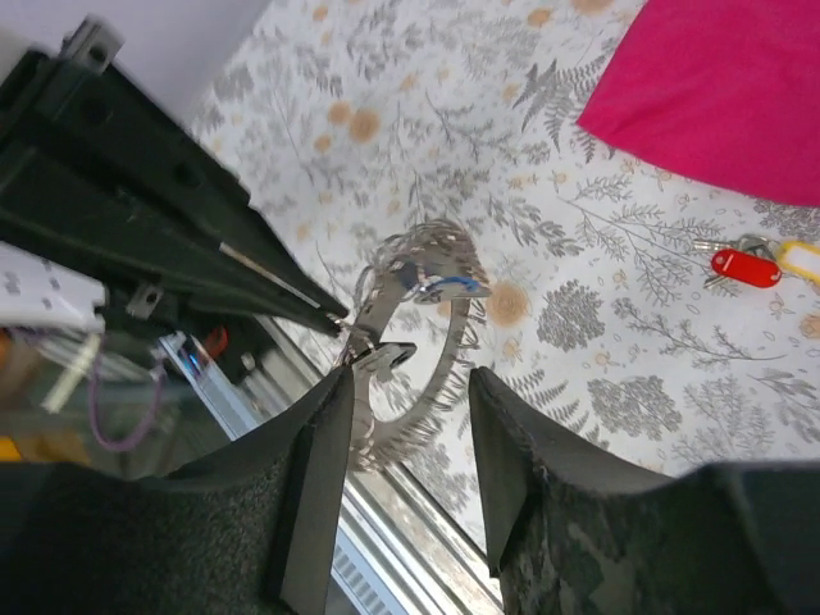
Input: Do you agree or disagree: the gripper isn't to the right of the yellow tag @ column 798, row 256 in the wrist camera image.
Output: agree
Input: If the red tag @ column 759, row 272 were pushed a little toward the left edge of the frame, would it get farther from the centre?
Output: no
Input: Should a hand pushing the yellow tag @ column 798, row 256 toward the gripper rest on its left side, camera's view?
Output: no
